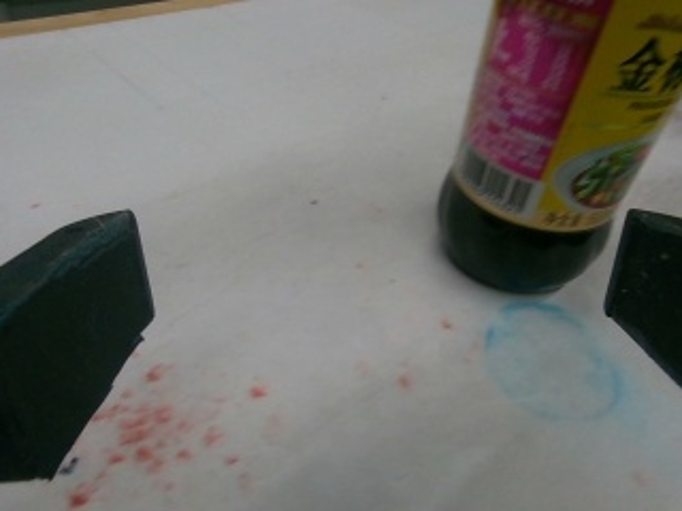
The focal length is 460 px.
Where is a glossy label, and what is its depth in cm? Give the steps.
Location: (589, 96)
Endpoints: (480, 73), (662, 121)
Size in pixels = √((662 - 480)² + (121 - 73)²) = 188 px
True size ≈ 5.3 cm
Depth = focal length · true size / size in pixels = 460 · 5.3 / 188 = 13.0 cm
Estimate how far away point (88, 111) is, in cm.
25.4
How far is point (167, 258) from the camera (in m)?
0.178
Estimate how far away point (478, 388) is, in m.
0.149
